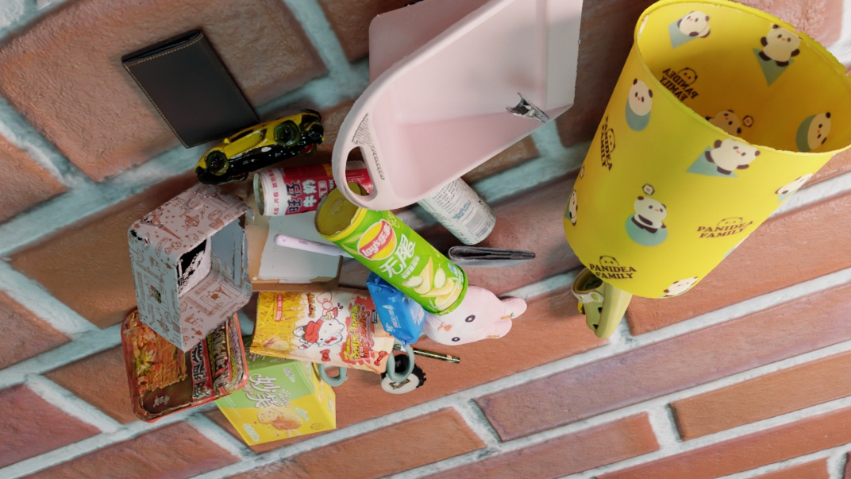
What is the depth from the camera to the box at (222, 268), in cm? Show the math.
Edges: (136, 294), (313, 215)
Actual size parallel to the image plane ≈ 24.2 cm
Size in pixels = sqrt((313 - 136)^2 + (294 - 215)^2) = 194 px
Focal length ≈ 730 px
Depth = focal length * actual size / size in pixels = 730 * 24.2 / 194 = 91.1 cm
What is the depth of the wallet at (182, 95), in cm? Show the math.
Edges: (159, 43), (223, 138)
Actual size parallel to the image plane ≈ 12.2 cm
Size in pixels = sqrt((223 - 159)^2 + (138 - 43)^2) = 115 px
Depth = focal length * actual size / size in pixels = 730 * 12.2 / 115 = 77.4 cm
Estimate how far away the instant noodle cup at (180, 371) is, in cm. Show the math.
Edges: (125, 365), (247, 365)
Actual size parallel to the image plane ≈ 17.0 cm
Size in pixels = 247 - 125 = 122 px
Depth = focal length * actual size / size in pixels = 730 * 17.0 / 122 = 101.7 cm
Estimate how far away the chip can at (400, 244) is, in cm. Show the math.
Edges: (322, 200), (462, 301)
Actual size parallel to the image plane ≈ 20.5 cm
Size in pixels = sqrt((462 - 322)^2 + (301 - 200)^2) = 173 px
Depth = focal length * actual size / size in pixels = 730 * 20.5 / 173 = 86.5 cm
